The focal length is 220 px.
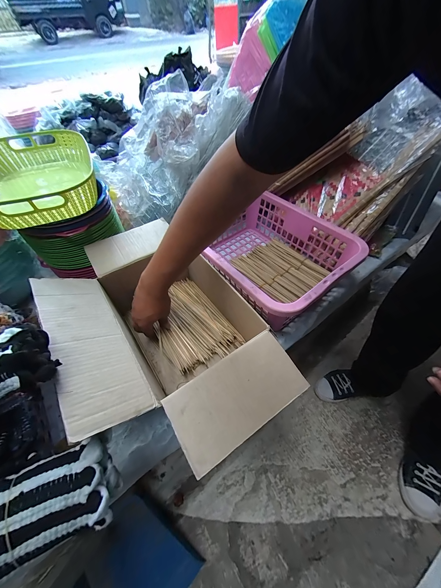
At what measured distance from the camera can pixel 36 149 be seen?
21.65 inches

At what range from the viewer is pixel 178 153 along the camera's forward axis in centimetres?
56.2

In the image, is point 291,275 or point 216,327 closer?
point 216,327

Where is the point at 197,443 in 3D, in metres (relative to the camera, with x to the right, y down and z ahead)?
(-0.030, 0.195, 0.285)

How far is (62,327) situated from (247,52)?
0.80 metres

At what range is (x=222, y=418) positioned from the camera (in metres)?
0.30

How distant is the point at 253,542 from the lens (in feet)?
2.02

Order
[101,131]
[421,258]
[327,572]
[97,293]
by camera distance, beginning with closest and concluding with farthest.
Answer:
[97,293]
[421,258]
[327,572]
[101,131]

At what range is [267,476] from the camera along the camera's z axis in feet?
2.30

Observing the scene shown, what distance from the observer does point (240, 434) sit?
295mm

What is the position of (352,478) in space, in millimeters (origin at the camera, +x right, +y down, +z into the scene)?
(404, 566, 672)

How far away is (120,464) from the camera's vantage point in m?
0.38

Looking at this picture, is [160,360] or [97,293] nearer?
[97,293]

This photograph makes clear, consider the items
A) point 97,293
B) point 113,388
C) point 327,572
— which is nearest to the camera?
point 113,388

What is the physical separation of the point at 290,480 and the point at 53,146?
3.829ft

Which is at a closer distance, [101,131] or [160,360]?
[160,360]

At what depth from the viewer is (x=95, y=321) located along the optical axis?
37.1 centimetres

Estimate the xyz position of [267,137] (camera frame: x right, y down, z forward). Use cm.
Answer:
(4.8, -16.0, 22.4)

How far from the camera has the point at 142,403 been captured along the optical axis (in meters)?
0.30

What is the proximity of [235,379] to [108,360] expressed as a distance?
0.631 feet

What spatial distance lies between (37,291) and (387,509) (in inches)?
40.90

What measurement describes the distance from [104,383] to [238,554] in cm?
69.9

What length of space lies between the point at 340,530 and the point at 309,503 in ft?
0.29
